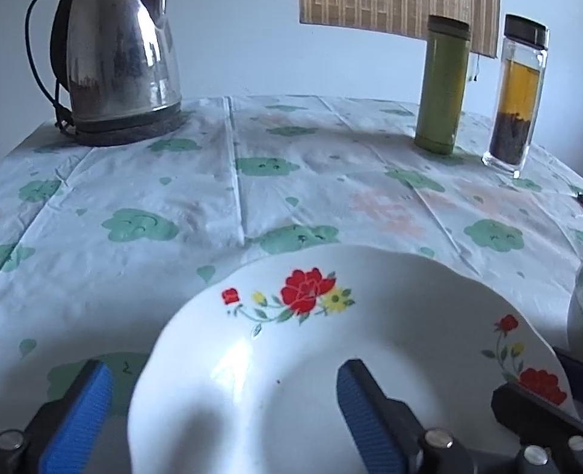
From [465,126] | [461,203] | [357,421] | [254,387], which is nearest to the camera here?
[357,421]

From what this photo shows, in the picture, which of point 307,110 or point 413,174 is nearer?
point 413,174

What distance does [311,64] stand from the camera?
1.63 meters

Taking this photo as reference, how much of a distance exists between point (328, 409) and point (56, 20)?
0.58 meters

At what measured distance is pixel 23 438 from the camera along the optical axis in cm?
5.7

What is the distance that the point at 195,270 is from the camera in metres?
0.23

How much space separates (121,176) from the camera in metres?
0.34

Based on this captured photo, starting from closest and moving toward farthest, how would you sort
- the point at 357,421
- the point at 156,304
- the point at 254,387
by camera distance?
the point at 357,421
the point at 254,387
the point at 156,304

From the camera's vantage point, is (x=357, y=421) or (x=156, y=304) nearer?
(x=357, y=421)

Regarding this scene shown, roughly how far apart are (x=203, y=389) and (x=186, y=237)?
149 millimetres

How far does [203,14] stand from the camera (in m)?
1.40

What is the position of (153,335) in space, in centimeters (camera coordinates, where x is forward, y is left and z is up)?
(17.8, 7.2, -5.2)

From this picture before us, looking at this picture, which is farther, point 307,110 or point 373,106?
point 373,106

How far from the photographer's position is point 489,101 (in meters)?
1.86

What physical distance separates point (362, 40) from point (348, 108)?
1.27 metres

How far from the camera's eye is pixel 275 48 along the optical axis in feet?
5.10

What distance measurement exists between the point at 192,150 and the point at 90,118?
0.16 metres

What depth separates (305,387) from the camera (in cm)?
14.7

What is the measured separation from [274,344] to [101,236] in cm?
17.3

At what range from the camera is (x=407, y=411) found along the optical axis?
8.5 cm

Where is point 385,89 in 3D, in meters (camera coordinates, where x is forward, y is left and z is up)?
(1.753, -0.509, 0.757)

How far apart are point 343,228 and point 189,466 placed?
213 mm

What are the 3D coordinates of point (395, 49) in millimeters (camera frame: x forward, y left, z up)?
(1647, -562, 947)
